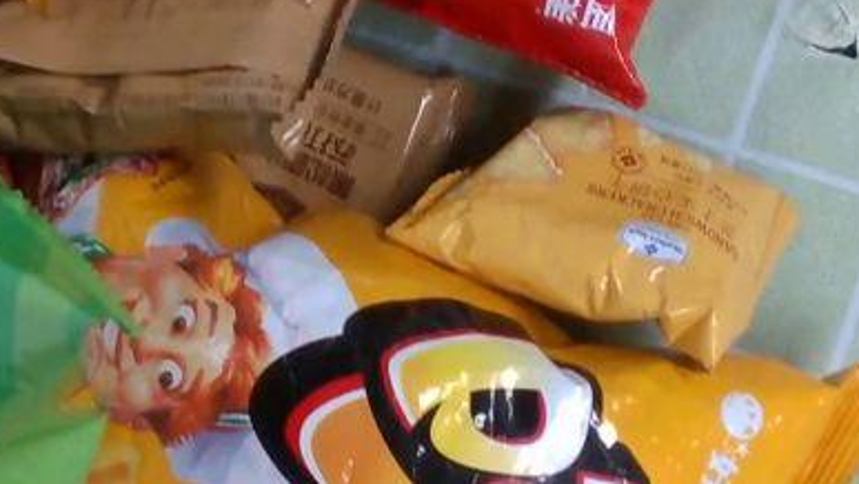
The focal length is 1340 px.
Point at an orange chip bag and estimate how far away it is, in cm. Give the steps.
Pixel: (598, 220)
Endpoints: (483, 168), (761, 292)
Apparent size = √((761 - 483)² + (292 - 168)²) = 304 px
Actual size ≈ 6.9 cm
Depth = focal length × actual size / apparent size = 1340 × 6.9 / 304 = 30.4 cm
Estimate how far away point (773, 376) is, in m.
0.297
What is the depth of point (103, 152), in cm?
28.8
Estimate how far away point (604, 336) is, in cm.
30.8
